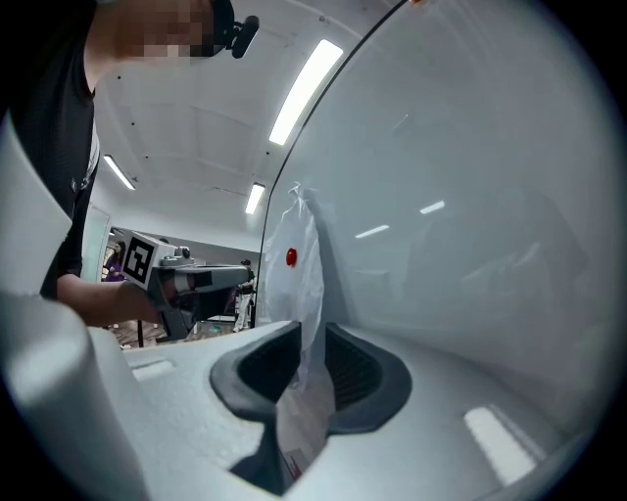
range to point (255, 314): 25 inches
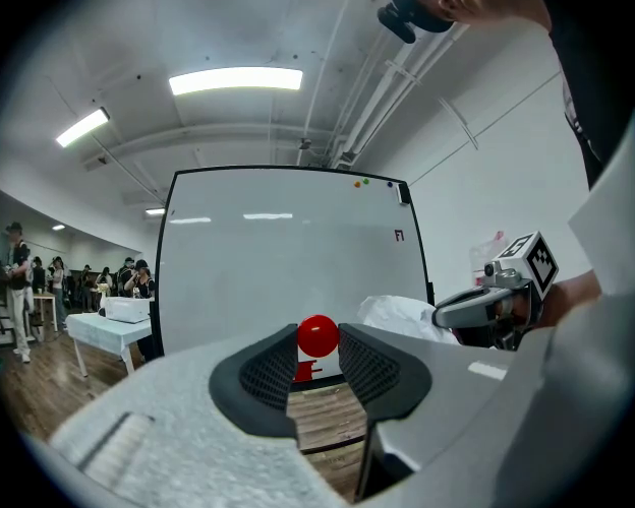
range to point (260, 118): 70 inches
